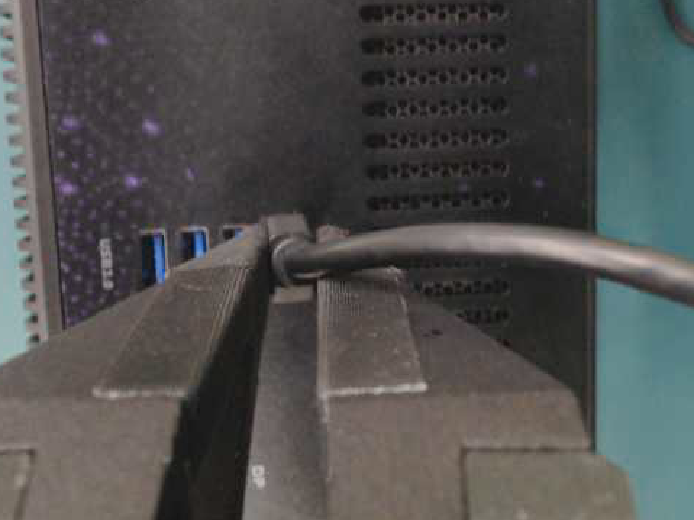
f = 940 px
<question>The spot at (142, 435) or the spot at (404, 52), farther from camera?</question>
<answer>the spot at (404, 52)</answer>
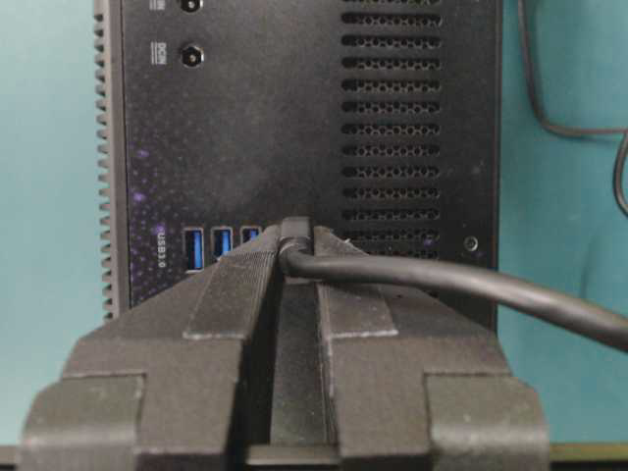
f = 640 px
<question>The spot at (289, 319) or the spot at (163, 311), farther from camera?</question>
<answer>the spot at (289, 319)</answer>
